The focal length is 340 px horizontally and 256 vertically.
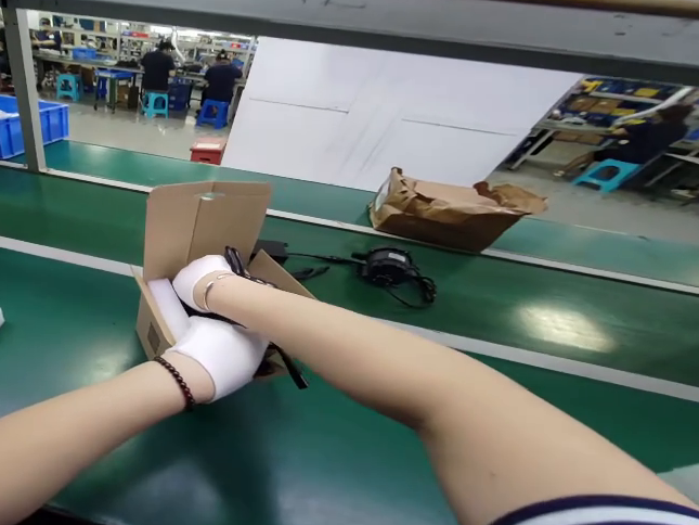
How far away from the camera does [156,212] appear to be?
1.054 feet

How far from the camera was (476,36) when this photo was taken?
0.411 meters

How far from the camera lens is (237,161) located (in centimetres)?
187.9

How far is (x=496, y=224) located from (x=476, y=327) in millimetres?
418

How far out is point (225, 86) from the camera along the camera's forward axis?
414.9cm

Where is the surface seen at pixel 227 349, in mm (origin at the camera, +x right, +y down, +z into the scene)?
(-99, 104, 298)

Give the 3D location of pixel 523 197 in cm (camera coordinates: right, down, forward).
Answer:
(41.4, -24.1, 123.2)

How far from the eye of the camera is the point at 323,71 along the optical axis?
162.2 centimetres

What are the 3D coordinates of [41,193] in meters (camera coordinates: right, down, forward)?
(-0.893, -0.275, 0.757)

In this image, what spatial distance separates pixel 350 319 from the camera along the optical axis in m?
0.307

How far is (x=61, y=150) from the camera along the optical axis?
3.374ft

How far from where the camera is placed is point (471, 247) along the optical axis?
45.58 inches

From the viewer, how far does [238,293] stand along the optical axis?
0.319 meters
